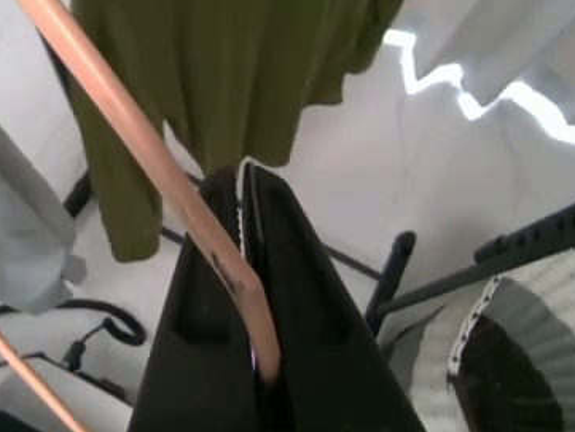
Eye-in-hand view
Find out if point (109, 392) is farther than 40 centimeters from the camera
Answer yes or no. Yes
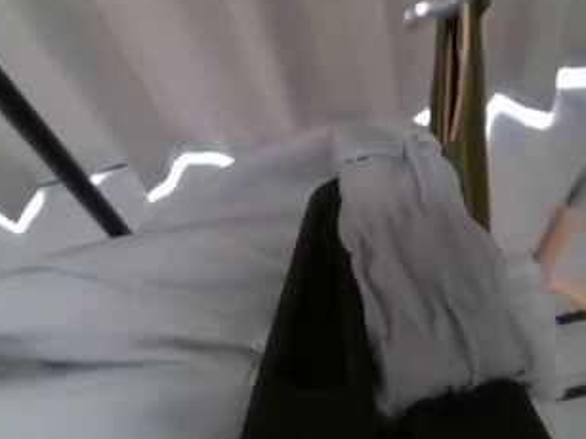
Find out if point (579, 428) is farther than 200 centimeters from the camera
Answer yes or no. No
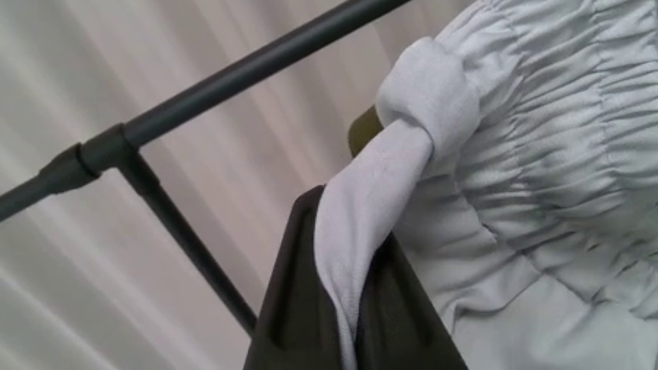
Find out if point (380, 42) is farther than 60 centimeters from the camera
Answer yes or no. Yes
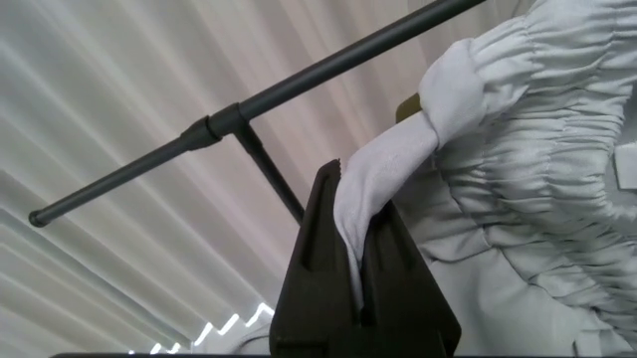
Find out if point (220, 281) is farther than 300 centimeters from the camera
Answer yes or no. No
